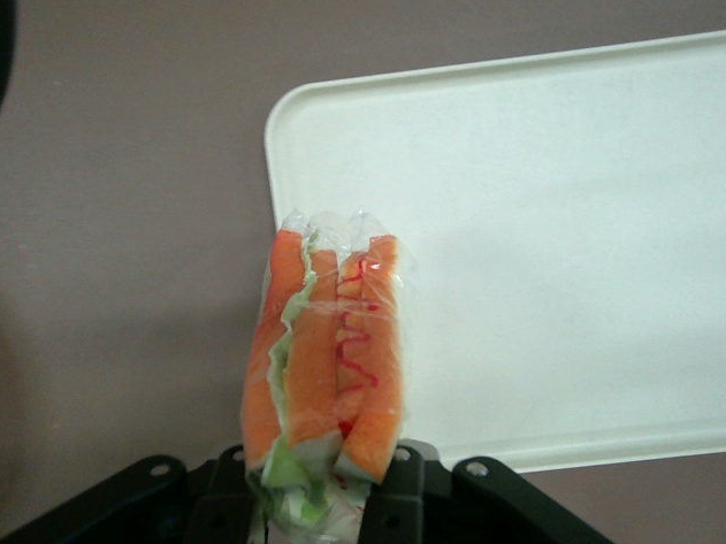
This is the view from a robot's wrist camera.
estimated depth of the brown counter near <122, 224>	11.8 in
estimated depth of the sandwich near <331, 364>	4.6 in
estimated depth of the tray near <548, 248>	11.5 in
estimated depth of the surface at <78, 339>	12.2 in
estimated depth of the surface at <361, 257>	5.8 in
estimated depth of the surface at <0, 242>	12.0 in
